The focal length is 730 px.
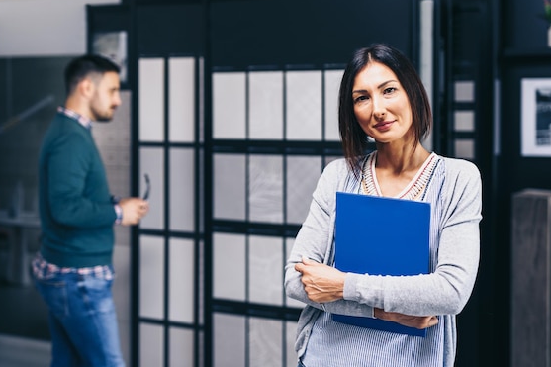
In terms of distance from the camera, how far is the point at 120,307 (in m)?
3.93

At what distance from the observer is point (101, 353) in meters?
2.98

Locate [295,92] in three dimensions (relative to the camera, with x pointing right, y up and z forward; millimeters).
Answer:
(83, 380, 3055)

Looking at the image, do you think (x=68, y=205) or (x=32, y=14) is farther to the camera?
(x=32, y=14)

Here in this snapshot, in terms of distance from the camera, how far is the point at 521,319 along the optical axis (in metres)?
3.01

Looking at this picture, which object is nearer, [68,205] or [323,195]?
[323,195]

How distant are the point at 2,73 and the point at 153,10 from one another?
138cm

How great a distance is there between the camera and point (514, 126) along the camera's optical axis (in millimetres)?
3238

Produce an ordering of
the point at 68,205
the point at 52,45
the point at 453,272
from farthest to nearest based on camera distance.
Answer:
1. the point at 52,45
2. the point at 68,205
3. the point at 453,272

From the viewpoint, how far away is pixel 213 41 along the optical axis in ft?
10.5

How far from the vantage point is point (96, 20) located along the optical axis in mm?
3868

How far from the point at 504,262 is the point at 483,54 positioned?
914 mm

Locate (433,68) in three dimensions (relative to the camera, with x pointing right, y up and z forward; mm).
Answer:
(613, 445, 2834)

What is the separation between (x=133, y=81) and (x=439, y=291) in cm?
237

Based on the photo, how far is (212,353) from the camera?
3.31 meters

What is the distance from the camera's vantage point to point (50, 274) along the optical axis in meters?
2.99

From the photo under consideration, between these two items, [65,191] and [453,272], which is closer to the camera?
[453,272]

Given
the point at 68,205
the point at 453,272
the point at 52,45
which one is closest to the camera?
the point at 453,272

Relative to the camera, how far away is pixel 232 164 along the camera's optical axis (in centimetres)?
320

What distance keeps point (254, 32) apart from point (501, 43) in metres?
1.07

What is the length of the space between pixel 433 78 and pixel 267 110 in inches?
28.1

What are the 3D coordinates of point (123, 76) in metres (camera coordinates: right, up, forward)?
(-0.80, 0.56, 3.84)

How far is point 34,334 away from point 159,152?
158cm
